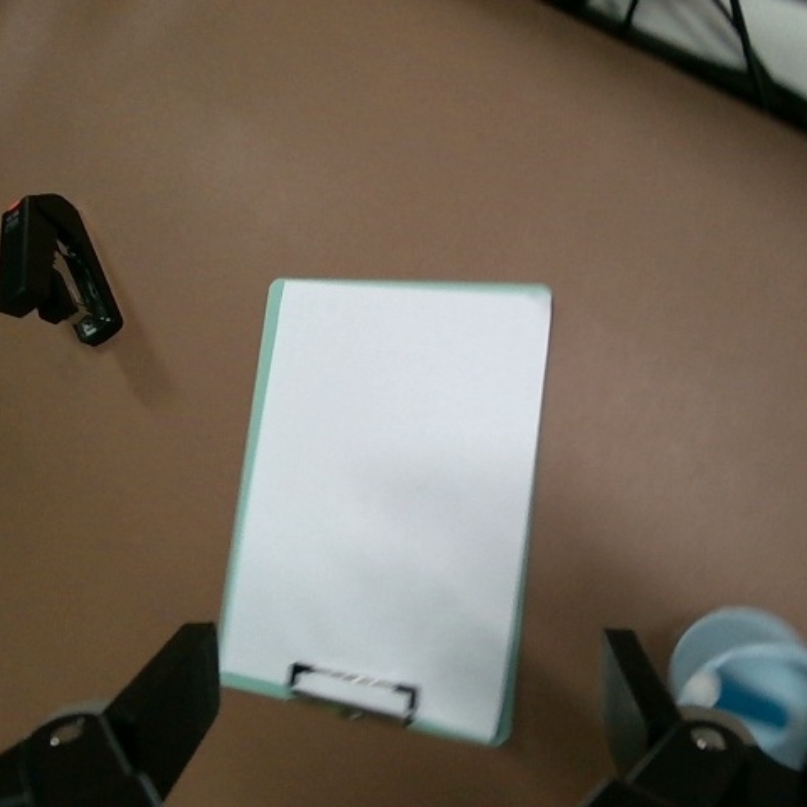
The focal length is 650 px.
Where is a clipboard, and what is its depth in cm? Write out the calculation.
Location: (395, 506)
Edge pixels: (362, 708), (404, 283)
Apparent span = √((404 − 362)² + (708 − 283)²) = 427 px
Actual span ≈ 30.0 cm
Depth = focal length × actual span ÷ apparent span = 650 × 30.0 ÷ 427 = 45.7 cm
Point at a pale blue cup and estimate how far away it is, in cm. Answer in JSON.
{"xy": [777, 690], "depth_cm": 36.1}
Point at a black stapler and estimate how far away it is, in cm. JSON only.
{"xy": [59, 271], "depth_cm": 53.4}
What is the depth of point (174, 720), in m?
0.126
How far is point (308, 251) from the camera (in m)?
0.507
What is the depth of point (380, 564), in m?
0.456
